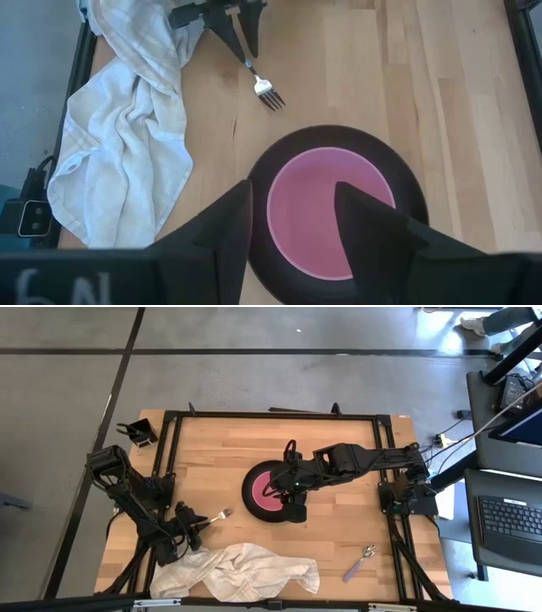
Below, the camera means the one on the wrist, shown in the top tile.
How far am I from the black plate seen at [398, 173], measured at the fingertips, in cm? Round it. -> around 32 cm
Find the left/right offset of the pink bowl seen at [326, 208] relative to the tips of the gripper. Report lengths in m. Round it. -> 0.06 m right
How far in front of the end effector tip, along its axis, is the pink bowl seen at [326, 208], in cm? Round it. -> around 23 cm
